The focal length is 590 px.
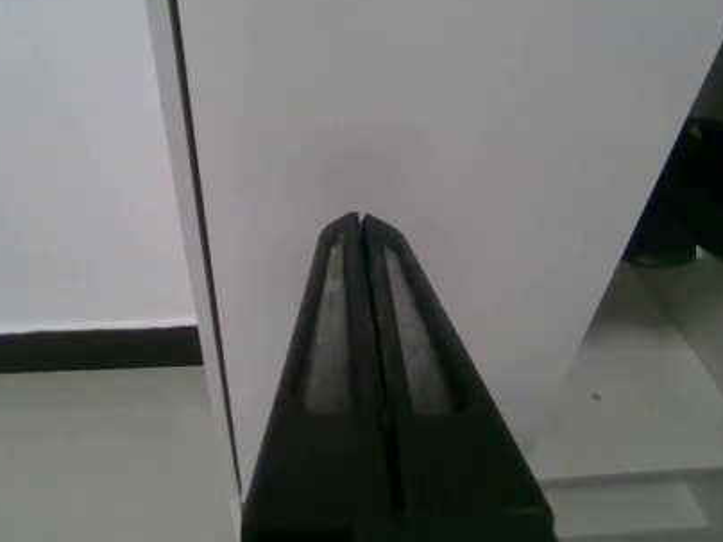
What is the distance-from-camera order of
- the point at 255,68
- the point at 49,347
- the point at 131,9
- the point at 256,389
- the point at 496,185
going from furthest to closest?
the point at 49,347, the point at 131,9, the point at 256,389, the point at 496,185, the point at 255,68

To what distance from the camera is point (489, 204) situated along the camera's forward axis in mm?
324

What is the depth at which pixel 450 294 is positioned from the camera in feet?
1.19

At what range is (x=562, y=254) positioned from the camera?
0.36 m

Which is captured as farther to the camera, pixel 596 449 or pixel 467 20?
pixel 596 449

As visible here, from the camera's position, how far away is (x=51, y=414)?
733 millimetres

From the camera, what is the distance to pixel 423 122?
28.2 centimetres

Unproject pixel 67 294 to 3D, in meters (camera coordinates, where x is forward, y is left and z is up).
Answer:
(0.701, 0.368, -0.029)

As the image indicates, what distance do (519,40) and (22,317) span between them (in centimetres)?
69.8

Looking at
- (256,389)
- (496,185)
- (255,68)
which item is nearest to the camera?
(255,68)

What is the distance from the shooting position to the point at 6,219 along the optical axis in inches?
24.45

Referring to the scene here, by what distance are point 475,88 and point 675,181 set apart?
1.110 feet

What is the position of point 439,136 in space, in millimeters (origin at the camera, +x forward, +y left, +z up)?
(289, -37, 66)

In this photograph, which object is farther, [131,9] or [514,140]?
[131,9]

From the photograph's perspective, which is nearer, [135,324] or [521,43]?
[521,43]

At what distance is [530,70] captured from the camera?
0.27m

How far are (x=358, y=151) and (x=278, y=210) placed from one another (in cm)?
5.1

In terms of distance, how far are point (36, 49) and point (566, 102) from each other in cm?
46.9

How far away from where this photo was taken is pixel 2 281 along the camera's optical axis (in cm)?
67.6

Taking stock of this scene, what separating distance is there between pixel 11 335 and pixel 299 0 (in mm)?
680

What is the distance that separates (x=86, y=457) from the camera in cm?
69.9

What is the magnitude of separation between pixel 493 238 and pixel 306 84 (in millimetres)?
145

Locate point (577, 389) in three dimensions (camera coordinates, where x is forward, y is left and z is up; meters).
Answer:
(0.651, -0.231, -0.127)
